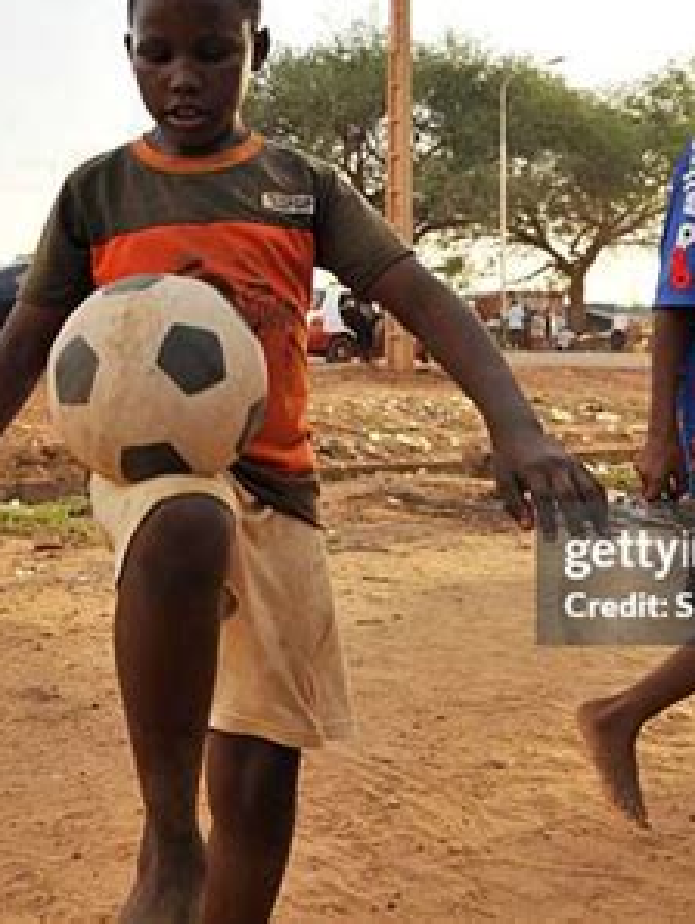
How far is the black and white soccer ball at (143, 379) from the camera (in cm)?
202.7
